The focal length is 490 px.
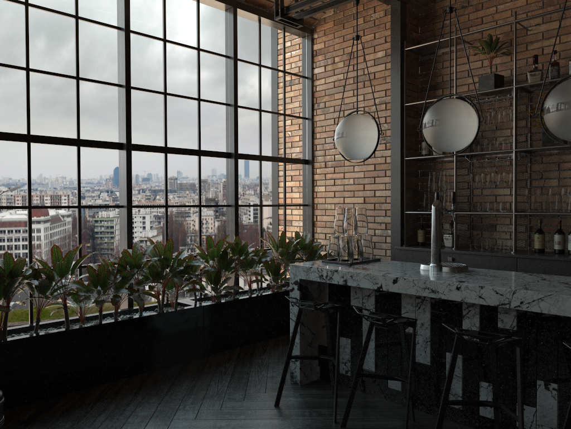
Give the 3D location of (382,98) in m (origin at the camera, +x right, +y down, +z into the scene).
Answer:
(1.06, -1.26, 5.40)

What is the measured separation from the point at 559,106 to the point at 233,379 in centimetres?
288

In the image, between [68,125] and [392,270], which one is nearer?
[392,270]

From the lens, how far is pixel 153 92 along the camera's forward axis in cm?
463

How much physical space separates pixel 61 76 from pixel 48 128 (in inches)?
17.6

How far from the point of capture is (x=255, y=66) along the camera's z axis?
18.2ft

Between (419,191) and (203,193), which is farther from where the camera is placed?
(419,191)

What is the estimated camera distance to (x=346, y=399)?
3411 mm

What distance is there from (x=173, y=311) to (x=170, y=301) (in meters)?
0.32

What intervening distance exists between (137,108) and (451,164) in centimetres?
324

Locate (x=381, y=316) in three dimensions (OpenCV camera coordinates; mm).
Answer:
(573, 610, 2962)

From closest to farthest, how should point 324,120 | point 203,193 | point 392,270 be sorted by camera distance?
point 392,270 → point 203,193 → point 324,120

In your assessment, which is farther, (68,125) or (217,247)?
(217,247)

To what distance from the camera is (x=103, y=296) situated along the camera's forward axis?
3590 millimetres

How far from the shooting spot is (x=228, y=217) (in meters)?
5.29

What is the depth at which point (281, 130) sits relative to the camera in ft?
19.2

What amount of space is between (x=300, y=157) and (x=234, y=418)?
3592 mm

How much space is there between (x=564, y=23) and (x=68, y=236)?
475cm

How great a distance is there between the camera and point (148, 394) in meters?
3.52

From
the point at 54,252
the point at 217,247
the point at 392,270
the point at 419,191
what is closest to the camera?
the point at 392,270

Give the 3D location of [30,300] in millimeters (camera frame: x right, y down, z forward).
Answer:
(-2004, 672, 3884)

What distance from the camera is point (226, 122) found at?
17.2ft

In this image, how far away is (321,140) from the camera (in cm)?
602
